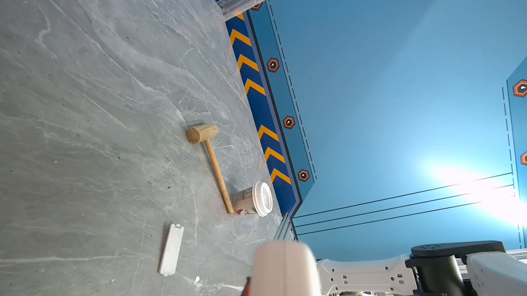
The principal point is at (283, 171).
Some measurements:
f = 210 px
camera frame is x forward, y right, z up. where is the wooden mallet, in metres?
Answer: (0.375, -0.136, 0.062)
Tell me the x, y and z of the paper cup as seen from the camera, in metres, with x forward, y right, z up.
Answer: (0.437, -0.052, -0.061)
